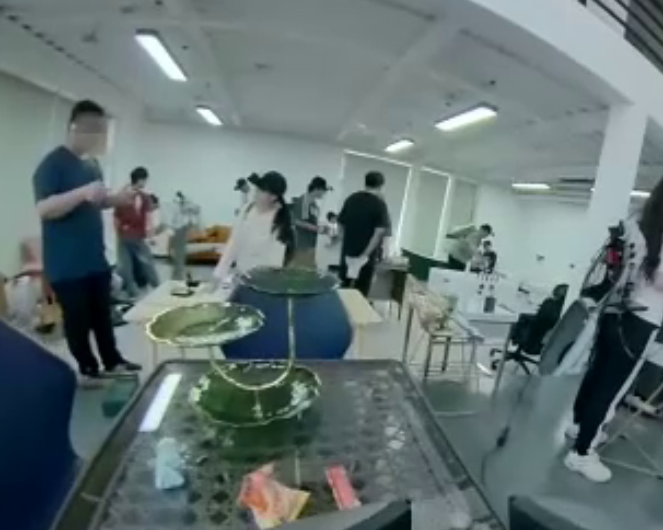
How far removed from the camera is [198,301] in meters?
2.040

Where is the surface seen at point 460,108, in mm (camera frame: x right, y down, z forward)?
(1504, -2089, 4016)

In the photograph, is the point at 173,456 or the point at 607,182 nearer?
the point at 173,456

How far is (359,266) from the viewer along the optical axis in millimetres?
3695

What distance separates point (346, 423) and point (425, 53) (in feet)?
9.848

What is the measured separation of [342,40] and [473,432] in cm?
347.4

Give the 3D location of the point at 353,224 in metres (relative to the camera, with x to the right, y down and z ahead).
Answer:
(0.223, -0.433, 3.668)

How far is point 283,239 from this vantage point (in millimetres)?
2633

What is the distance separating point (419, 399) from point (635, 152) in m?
2.769

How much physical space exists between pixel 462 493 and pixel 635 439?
6.483ft

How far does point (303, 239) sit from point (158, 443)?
390.0 cm

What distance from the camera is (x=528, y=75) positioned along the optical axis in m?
2.639

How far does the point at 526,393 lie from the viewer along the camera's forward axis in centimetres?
194.4

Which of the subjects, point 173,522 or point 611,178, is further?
point 611,178

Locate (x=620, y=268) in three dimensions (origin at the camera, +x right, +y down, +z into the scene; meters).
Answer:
(1.165, -0.046, 1.034)

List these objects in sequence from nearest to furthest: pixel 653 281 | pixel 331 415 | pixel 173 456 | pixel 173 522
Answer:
1. pixel 173 522
2. pixel 173 456
3. pixel 331 415
4. pixel 653 281

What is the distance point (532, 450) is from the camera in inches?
52.05

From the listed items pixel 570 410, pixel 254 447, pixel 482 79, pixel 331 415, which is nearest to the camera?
pixel 254 447

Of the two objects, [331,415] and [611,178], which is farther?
[611,178]

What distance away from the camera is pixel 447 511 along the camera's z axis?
0.371m

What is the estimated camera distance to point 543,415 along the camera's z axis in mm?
1641

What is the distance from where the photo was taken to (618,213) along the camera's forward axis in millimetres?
1982

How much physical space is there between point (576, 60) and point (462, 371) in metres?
2.441
